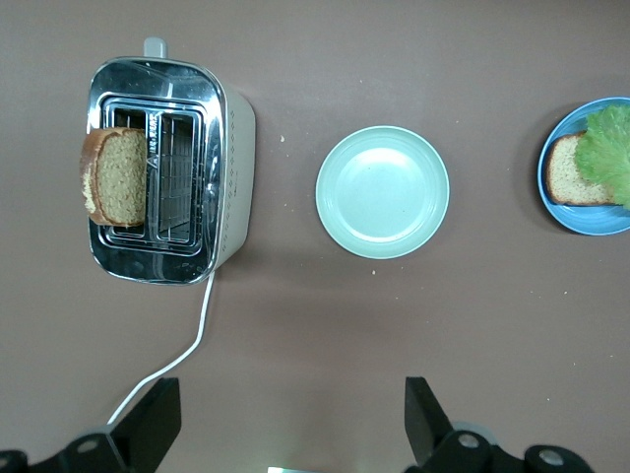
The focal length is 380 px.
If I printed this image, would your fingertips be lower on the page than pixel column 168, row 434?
no

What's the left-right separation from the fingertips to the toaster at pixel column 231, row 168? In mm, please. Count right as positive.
-92

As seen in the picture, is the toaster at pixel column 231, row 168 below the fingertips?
no

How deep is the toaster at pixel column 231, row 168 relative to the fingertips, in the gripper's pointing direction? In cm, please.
29.6

